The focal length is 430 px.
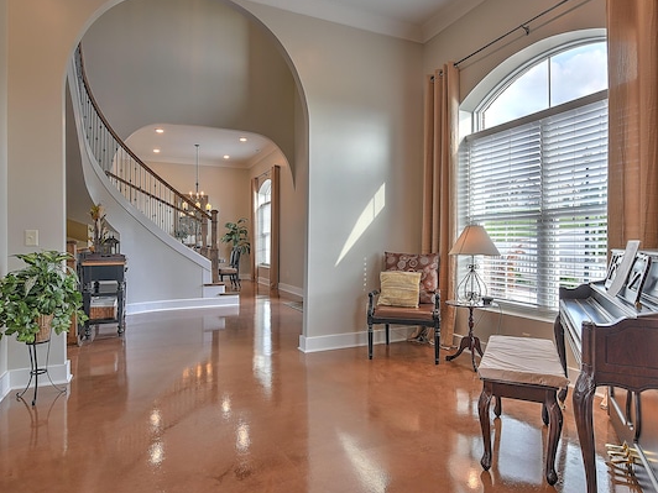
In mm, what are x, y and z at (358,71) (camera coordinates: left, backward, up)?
(-343, -4916, 2038)

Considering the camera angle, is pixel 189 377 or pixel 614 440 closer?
pixel 614 440

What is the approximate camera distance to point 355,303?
4946 millimetres

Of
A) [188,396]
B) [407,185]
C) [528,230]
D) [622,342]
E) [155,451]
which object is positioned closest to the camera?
[622,342]

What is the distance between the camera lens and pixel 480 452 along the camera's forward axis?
2.43 metres

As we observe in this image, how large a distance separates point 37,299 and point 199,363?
1579 mm

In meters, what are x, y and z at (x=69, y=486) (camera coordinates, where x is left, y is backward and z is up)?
(1.27, -2.19, -1.18)

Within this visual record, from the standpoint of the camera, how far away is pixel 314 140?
4.67m

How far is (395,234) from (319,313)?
134 centimetres

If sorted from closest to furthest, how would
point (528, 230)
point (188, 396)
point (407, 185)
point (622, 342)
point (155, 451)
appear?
point (622, 342) → point (155, 451) → point (188, 396) → point (528, 230) → point (407, 185)

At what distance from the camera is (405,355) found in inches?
178

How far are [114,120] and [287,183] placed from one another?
3.51 metres

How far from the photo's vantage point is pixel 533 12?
372 centimetres

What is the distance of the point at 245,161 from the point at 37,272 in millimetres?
9412

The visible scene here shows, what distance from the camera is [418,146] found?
5238mm

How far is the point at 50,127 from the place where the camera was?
365cm

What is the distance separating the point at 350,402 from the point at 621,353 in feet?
6.64

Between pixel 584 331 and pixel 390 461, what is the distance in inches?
50.2

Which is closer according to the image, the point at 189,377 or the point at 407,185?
the point at 189,377

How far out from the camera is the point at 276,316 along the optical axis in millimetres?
6915

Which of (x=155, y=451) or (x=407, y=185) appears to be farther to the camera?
(x=407, y=185)

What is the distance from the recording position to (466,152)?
4759 mm

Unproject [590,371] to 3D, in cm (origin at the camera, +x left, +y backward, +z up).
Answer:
(-107, -169, -51)
